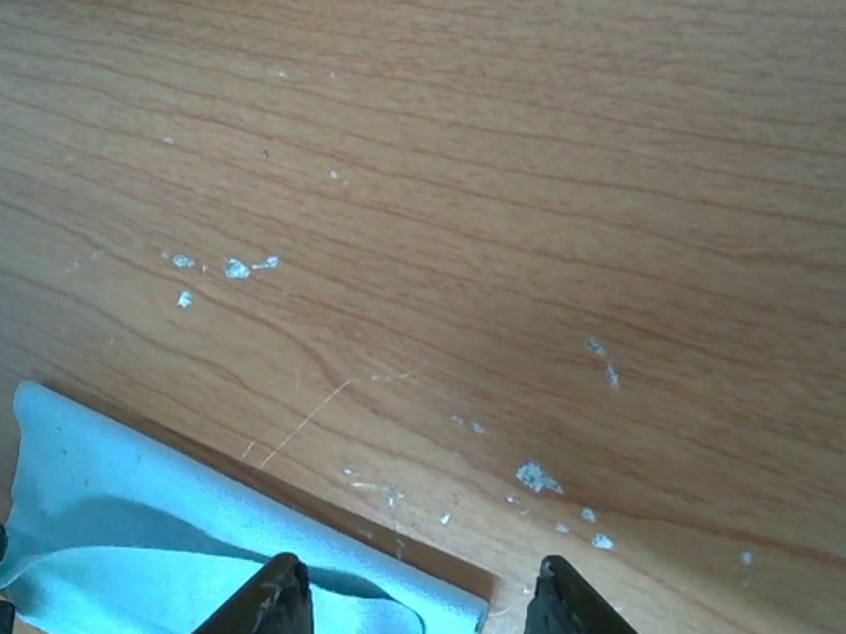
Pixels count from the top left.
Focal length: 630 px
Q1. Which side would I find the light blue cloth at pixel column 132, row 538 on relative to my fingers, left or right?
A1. Left

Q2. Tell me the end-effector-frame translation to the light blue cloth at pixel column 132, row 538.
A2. 7.3 cm to the left, 4.0 cm down and 5.1 cm forward

